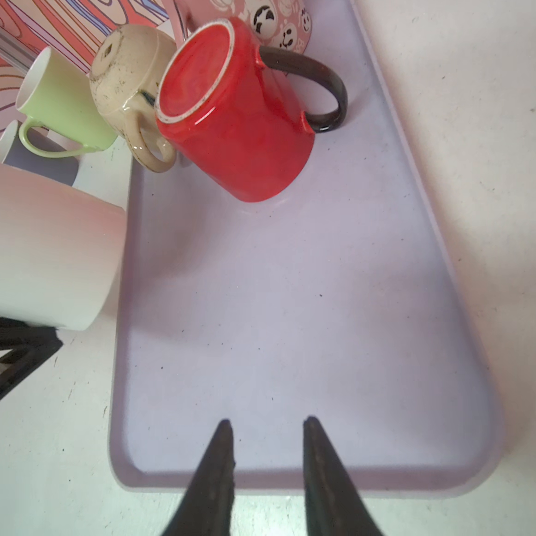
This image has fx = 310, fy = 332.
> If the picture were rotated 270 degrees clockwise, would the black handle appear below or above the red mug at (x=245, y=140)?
above
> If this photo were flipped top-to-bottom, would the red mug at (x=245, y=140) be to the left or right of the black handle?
left
